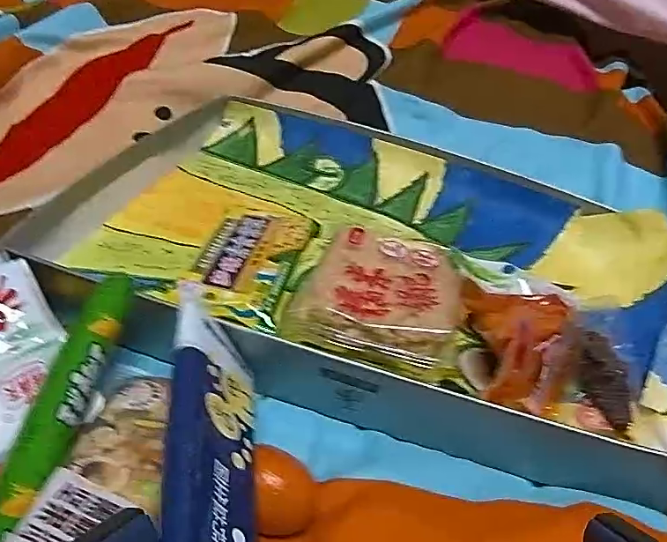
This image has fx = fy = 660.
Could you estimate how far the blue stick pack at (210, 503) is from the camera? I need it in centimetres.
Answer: around 16.5 centimetres
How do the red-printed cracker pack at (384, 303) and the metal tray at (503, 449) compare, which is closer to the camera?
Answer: the metal tray
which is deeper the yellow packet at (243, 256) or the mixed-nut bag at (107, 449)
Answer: the yellow packet
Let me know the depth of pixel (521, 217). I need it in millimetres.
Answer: around 449 millimetres
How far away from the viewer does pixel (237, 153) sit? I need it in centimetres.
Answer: around 47.3 centimetres
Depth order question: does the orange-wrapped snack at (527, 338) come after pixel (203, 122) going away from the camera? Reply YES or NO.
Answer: NO
